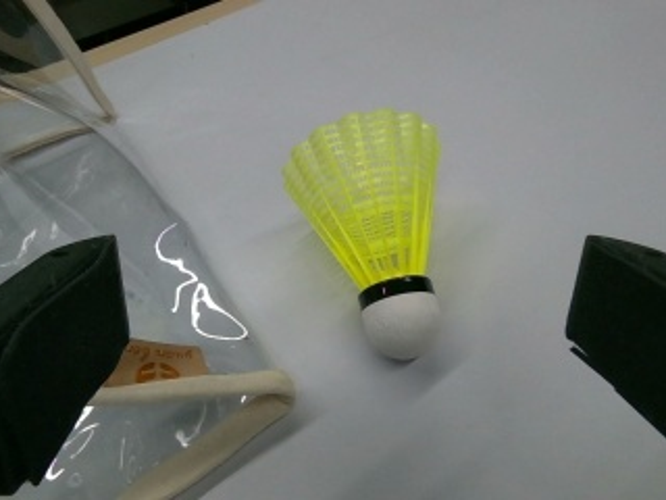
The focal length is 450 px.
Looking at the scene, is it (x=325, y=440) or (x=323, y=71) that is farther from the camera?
(x=323, y=71)

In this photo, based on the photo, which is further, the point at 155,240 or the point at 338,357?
the point at 155,240

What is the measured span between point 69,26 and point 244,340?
165.7 cm

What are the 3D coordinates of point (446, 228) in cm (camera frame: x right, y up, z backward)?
(5.0, 1.0, -20.1)

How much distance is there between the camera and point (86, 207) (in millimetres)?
233

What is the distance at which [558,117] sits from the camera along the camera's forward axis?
24.7 centimetres

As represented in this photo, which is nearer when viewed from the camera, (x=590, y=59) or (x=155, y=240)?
(x=155, y=240)

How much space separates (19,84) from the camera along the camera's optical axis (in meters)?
0.256

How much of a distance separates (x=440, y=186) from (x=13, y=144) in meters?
0.253

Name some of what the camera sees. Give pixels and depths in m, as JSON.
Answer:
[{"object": "shuttlecock", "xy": [375, 209], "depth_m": 0.157}]

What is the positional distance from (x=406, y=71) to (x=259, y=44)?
0.124 meters

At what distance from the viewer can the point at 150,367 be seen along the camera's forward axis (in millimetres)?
138

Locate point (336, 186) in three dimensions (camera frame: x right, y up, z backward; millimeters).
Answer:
(1, 22, -161)

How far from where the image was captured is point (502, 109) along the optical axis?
25.7cm

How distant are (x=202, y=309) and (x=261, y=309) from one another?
2.4cm

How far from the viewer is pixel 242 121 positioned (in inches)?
10.83

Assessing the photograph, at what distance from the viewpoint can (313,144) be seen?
163mm

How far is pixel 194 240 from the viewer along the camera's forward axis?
21.0cm
